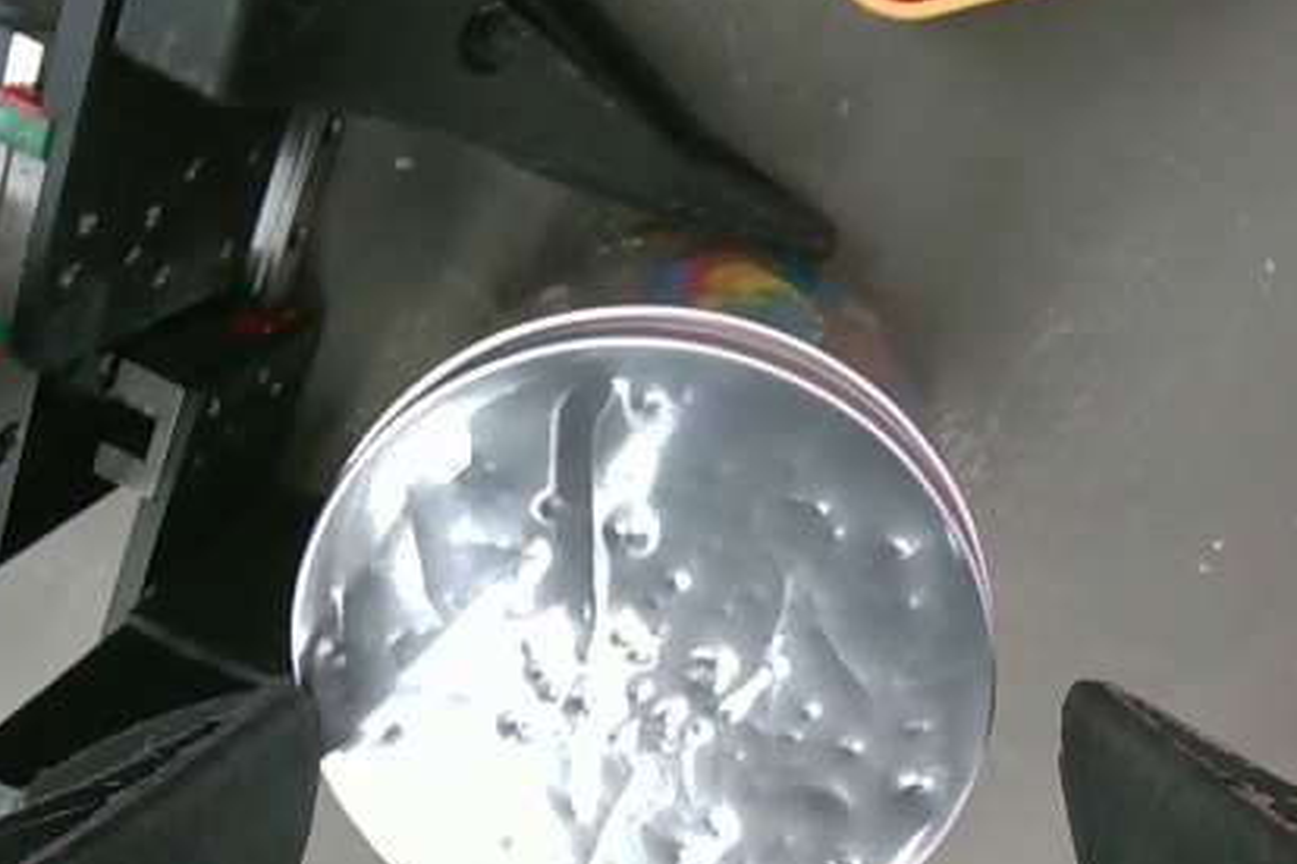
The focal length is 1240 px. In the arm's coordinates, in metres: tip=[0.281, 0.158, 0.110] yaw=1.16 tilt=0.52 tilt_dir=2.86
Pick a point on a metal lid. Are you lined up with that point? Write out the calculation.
Metal lid: at (642, 636)
Going straight down, the gripper lands at: (691, 711)
Offset right in the picture ≈ -0.005 m
Offset up in the picture ≈ 0.011 m
Picture right, in the arm's axes = (cos(yaw), sin(yaw)) = (cos(1.16), sin(1.16)) = (0.399, 0.917)
Picture up, in the arm's axes = (-sin(yaw), cos(yaw)) = (-0.917, 0.399)
Move = offset right × picture right + offset up × picture up = -0.005 × (0.399, 0.917) + 0.011 × (-0.917, 0.399) = (-0.012, 0.000) m
Target = tip + move = (0.281, 0.158) + (-0.012, 0.000) = (0.269, 0.158) m
Length of the move = √((-0.012)² + 0.000²) = 0.012 m
Lined up (within 0.02 m)? 0.012 < 0.02, so yes
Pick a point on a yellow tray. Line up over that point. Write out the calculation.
Yellow tray: at (871, 1)
Going straight down, the gripper lands at: (691, 711)
Offset right in the picture ≈ 0.020 m
Offset up in the picture ≈ 0.082 m
Picture right, in the arm's axes = (cos(yaw), sin(yaw)) = (cos(1.16), sin(1.16)) = (0.399, 0.917)
Picture up, in the arm's axes = (-sin(yaw), cos(yaw)) = (-0.917, 0.399)
Move = offset right × picture right + offset up × picture up = 0.020 × (0.399, 0.917) + 0.082 × (-0.917, 0.399) = (-0.067, 0.051) m
Target = tip + move = (0.281, 0.158) + (-0.067, 0.051) = (0.214, 0.209) m
Length of the move = √((-0.067)² + 0.051²) = 0.084 m
Lined up before moving (within 0.02 m)? 0.084 ≥ 0.02, so no
